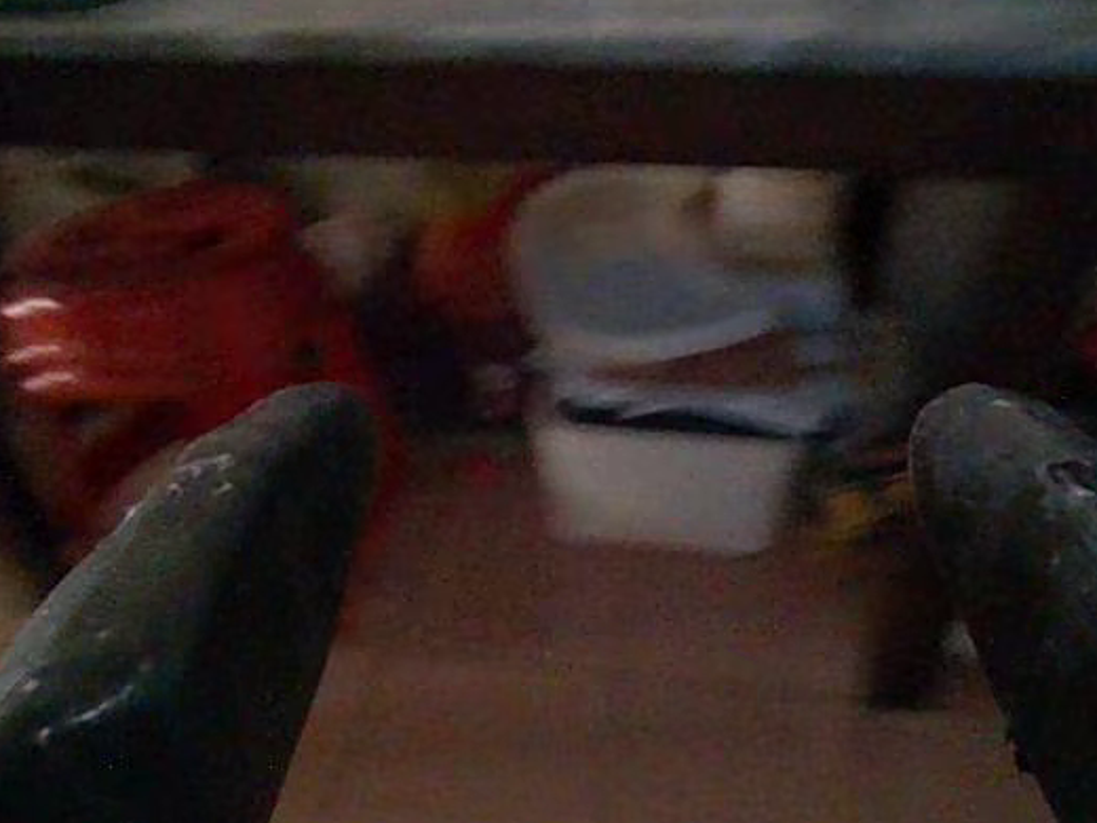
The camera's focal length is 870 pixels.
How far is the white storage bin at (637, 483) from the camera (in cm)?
101.4
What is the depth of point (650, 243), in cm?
111.9
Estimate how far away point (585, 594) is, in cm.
102.7
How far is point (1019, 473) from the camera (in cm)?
8.0
